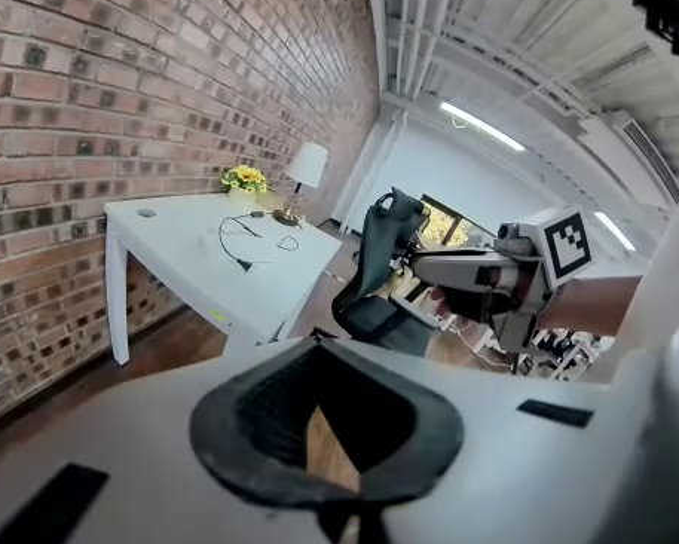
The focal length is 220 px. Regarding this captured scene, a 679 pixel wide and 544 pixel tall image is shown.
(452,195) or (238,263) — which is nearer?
(238,263)

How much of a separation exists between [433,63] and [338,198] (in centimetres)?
253.3

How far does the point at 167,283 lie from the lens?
1.439 ft

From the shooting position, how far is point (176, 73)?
14.57 inches

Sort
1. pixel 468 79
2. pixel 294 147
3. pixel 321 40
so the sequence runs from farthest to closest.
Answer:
pixel 468 79, pixel 294 147, pixel 321 40

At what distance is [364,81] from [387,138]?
168.6 cm

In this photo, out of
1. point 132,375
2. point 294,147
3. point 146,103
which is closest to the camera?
point 146,103

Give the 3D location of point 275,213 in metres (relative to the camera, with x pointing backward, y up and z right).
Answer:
(-0.961, 0.263, -0.289)

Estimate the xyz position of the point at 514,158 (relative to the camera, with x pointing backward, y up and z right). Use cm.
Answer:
(-272.5, 159.7, 273.9)

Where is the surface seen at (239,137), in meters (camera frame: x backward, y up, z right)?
(-0.796, 0.576, -0.426)

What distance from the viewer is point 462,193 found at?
11.682 feet

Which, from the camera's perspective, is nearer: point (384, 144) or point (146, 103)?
point (146, 103)

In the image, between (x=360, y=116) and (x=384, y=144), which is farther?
(x=384, y=144)

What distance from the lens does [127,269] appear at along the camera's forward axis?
609mm

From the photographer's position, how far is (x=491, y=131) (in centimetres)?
207.2

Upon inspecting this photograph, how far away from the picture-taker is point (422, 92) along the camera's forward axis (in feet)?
8.779

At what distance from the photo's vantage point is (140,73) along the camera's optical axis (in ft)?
0.932

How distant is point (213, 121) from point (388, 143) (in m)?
3.451

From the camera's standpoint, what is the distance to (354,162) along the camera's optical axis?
348.2 cm

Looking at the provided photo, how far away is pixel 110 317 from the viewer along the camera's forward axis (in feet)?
1.940

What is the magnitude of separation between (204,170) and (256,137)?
1.101ft

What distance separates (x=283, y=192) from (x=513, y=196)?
407.7 centimetres

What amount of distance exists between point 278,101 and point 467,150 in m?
3.693
